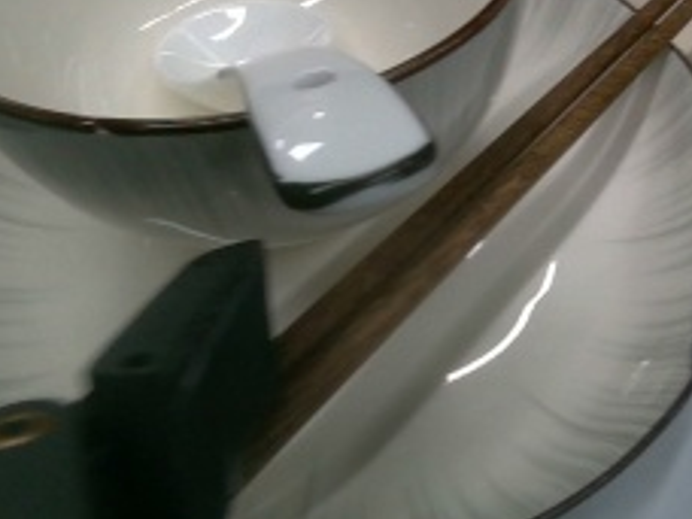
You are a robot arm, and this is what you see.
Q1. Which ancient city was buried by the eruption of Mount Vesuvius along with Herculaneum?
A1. Pompeii

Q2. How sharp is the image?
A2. The image is rather blurry and lacks fine detail.

Q3. At what distance from the camera does the spot at pixel <456, 180> appear in centimeters? No need to be exact.
A3. Approximately 13 centimetres.

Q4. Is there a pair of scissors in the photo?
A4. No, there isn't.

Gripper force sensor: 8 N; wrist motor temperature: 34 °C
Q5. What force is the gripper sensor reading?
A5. The gripper force sensor reads 8 N.

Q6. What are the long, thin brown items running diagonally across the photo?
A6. Chopsticks

